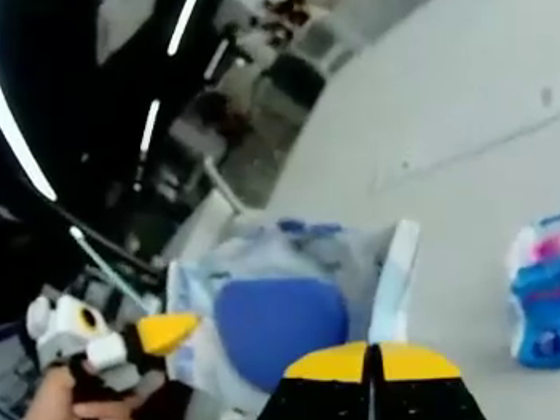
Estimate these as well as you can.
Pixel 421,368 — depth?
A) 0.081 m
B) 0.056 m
A) 0.081 m
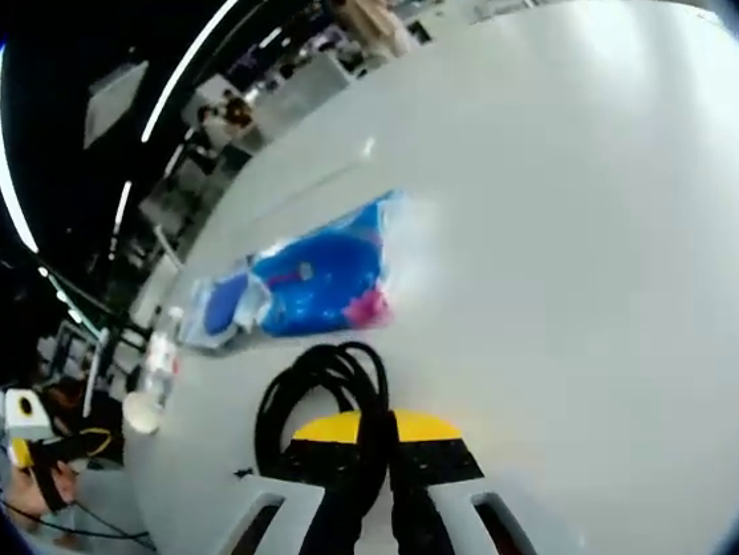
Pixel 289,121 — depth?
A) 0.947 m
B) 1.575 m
A) 0.947 m
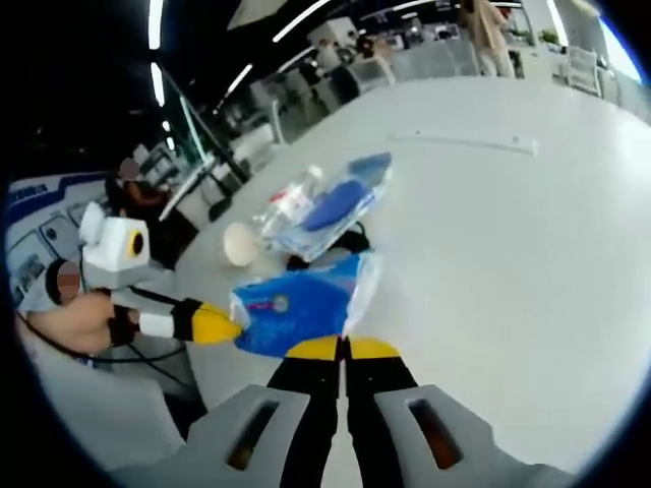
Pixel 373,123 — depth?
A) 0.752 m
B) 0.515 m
B) 0.515 m
